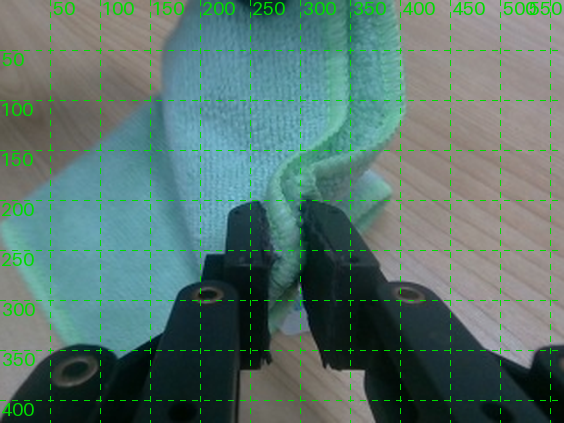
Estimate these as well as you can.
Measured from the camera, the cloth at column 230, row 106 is twelve centimetres away.
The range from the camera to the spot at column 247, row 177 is twelve centimetres.
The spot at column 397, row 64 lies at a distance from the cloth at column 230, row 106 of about five centimetres.
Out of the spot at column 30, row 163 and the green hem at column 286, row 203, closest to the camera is the green hem at column 286, row 203.
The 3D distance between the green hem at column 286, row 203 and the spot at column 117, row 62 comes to twenty centimetres.
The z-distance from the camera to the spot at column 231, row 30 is twelve centimetres.
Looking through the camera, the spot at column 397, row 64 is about ten centimetres away.
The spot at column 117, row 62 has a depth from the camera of twenty-four centimetres.
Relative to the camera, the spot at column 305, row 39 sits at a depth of eleven centimetres.
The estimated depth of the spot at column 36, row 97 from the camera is twenty-three centimetres.
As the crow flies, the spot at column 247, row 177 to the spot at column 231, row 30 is five centimetres.
